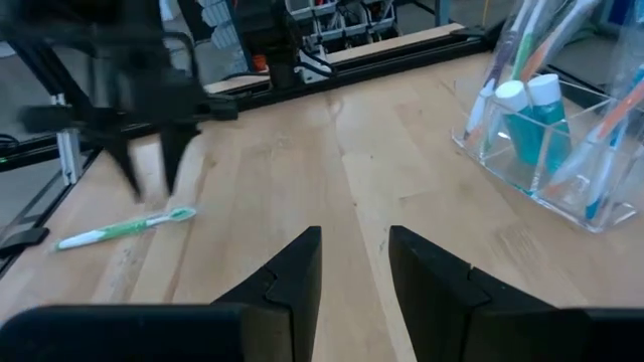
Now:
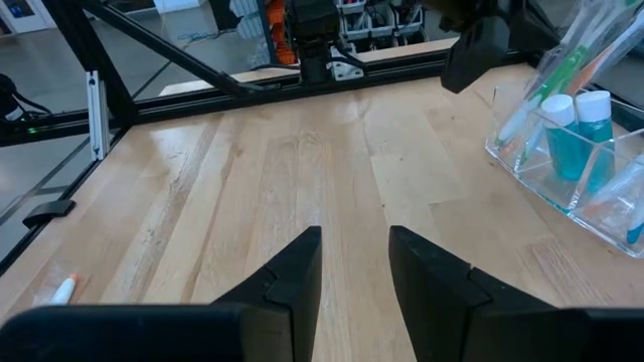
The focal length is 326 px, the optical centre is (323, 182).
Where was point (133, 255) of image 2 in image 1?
[109, 277]
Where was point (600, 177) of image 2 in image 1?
[555, 158]
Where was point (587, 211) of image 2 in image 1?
[548, 192]
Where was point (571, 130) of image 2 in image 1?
[524, 114]
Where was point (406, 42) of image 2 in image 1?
[380, 38]
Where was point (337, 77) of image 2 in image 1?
[306, 80]
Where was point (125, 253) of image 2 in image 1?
[101, 276]
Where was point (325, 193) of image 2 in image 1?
[298, 197]
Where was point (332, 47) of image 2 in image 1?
[300, 51]
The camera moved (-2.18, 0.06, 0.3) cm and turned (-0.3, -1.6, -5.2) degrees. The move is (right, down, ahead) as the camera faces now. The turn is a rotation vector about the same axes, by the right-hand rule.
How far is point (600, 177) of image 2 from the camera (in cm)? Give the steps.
In image 1: (555, 158)
Lens distortion: small
With the camera's turn undone = (555, 158) rotated by (0.3, 1.6, 5.2) degrees = (570, 178)
Parallax in x = 570 − 600 = -30 px
Pixels from centre = 570 − 323 = 247 px
Depth = (focal length × move right − pixels from centre × move ahead) / parallax = (326 × (-2.18) − 247 × 0.3) / (-30) = (-710.68 − 74.1) / (-30) = -784.78 / (-30) = 26.2 cm
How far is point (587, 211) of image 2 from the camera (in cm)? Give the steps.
In image 1: (548, 192)
Lens distortion: small
With the camera's turn undone = (548, 192) rotated by (0.3, 1.6, 5.2) degrees = (560, 212)
Parallax in x = 560 − 587 = -27 px
Pixels from centre = 560 − 323 = 237 px
Depth = (focal length × move right − pixels from centre × move ahead) / parallax = (326 × (-2.18) − 237 × 0.3) / (-27) = (-710.68 − 71.1) / (-27) = -781.78 / (-27) = 29.0 cm
